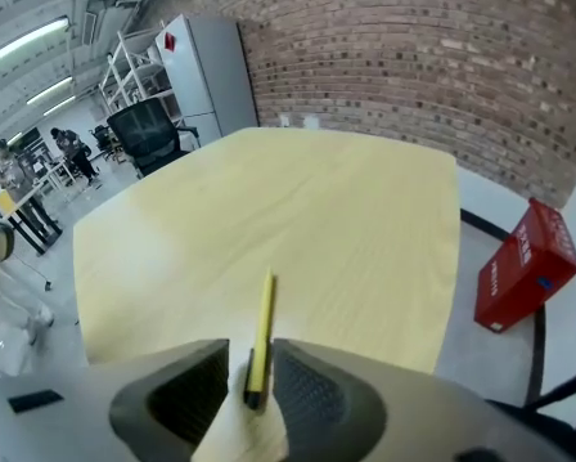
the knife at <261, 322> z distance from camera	4.9 in
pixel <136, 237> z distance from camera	8.6 in
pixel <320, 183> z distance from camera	10.6 in
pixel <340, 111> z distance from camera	54.3 in
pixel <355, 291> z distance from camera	5.7 in
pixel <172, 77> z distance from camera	50.5 in
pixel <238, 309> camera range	5.5 in
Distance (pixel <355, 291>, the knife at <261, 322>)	2.9 in
